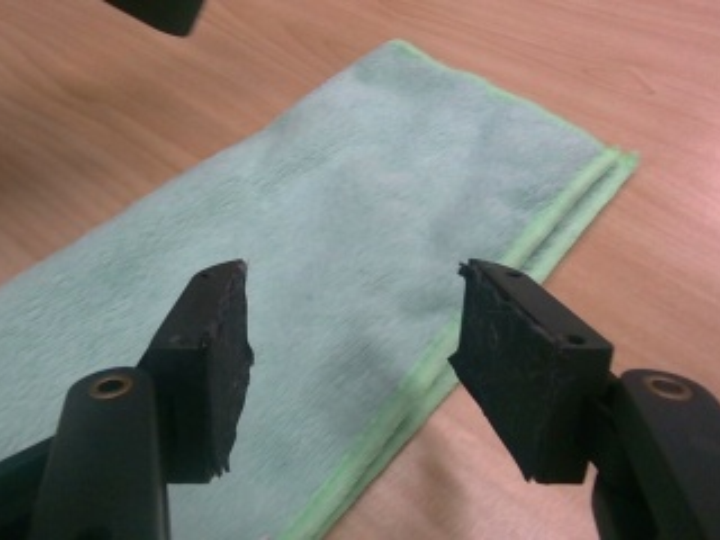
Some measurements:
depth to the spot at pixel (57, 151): 21 centimeters
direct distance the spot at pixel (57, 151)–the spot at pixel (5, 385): 12 centimeters
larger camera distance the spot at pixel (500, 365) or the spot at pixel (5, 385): the spot at pixel (5, 385)
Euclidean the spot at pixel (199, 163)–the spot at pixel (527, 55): 17 centimeters
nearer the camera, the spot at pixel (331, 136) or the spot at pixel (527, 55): the spot at pixel (331, 136)
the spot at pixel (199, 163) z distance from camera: 20 centimeters
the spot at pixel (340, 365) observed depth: 15 centimeters
